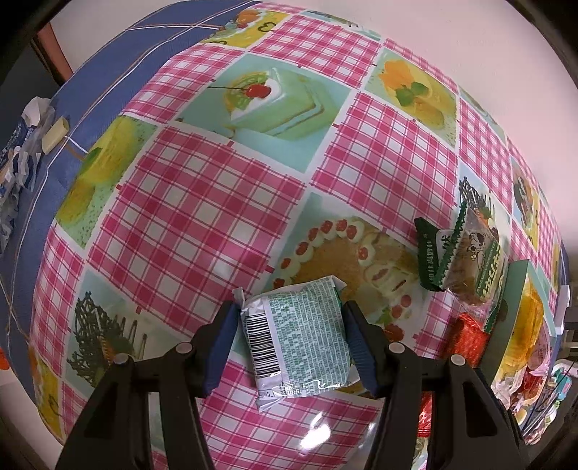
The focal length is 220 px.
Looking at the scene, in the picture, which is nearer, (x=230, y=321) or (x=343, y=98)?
(x=230, y=321)

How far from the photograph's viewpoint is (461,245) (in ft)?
0.368

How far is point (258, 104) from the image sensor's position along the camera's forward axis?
15.1 centimetres

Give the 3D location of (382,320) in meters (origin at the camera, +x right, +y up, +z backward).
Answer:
(0.065, -0.050, -0.138)

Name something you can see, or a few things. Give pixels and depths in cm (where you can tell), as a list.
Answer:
- blue cloth (97, 72)
- green-and-white snack packet (301, 336): 10.5 cm

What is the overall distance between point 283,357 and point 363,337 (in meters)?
0.042

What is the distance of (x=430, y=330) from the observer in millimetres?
141

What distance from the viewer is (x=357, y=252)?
0.142 meters

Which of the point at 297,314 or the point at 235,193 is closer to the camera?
the point at 297,314

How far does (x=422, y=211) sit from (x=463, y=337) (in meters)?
0.114

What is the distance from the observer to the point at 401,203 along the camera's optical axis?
0.499 feet

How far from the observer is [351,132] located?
6.18 inches

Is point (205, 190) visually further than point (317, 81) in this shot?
No

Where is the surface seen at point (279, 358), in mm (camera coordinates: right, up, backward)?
(-4, -54, -100)

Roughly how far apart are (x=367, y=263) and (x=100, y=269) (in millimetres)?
190

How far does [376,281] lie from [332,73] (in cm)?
19.8

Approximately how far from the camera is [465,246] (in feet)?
0.363

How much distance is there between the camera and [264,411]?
0.118 meters
